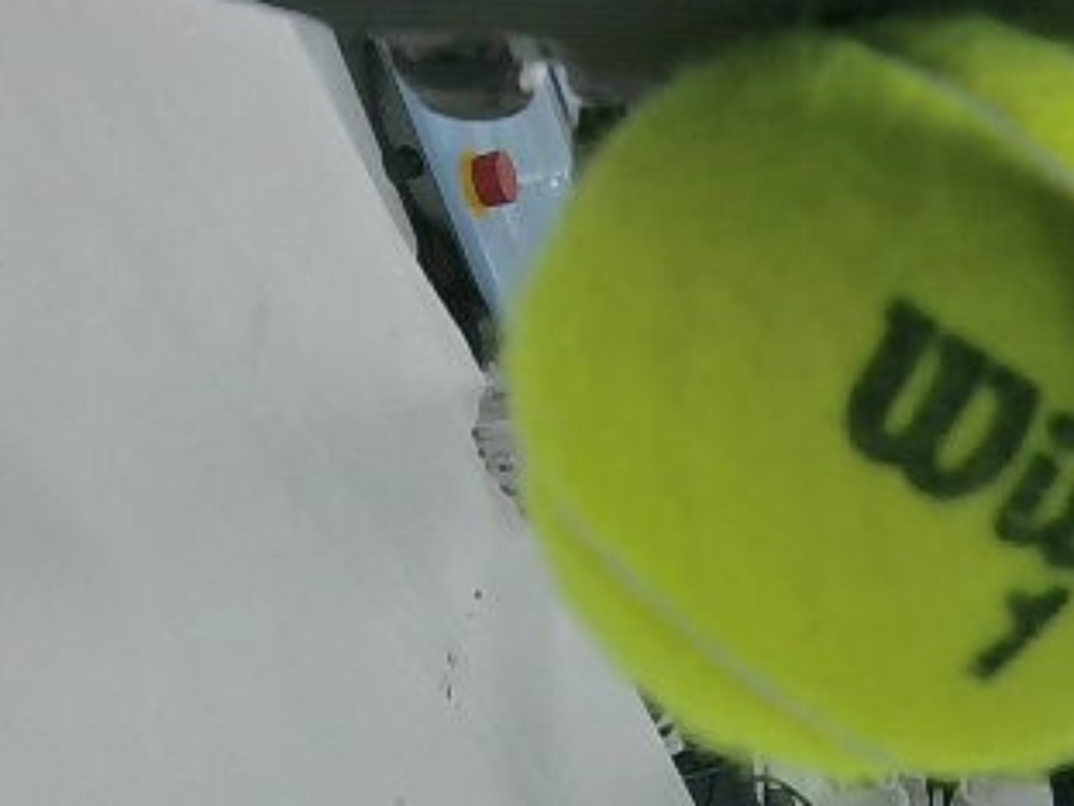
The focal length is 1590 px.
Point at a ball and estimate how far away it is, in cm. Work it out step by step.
Position in the image: (831, 380)
Opposite edges: (785, 36), (888, 777)
Apparent size = sqrt((888 - 785)^2 + (777 - 36)^2) = 748 px
True size: about 4.7 cm
Distance = focal length * true size / apparent size = 1590 * 4.7 / 748 = 10.0 cm
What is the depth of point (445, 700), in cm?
56.2
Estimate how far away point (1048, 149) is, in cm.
9.3
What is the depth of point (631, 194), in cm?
9.8
